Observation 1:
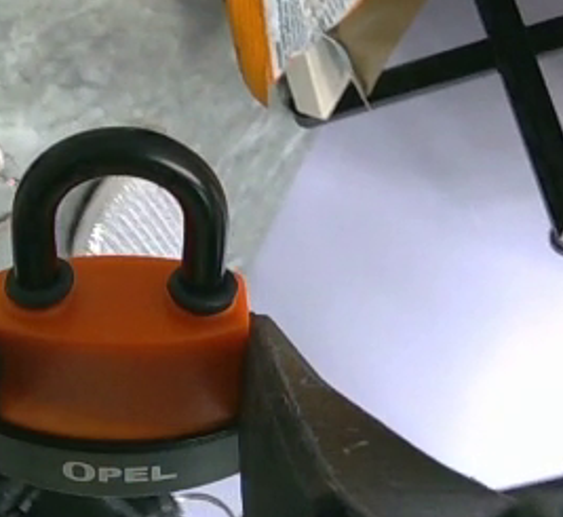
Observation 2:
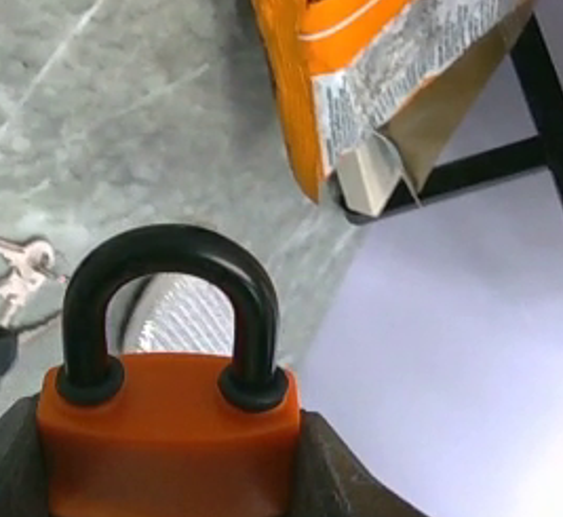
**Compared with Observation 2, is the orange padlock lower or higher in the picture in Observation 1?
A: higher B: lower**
A: higher

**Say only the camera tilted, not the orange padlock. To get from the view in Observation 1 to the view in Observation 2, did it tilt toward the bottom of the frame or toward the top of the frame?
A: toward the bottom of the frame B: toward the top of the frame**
B: toward the top of the frame

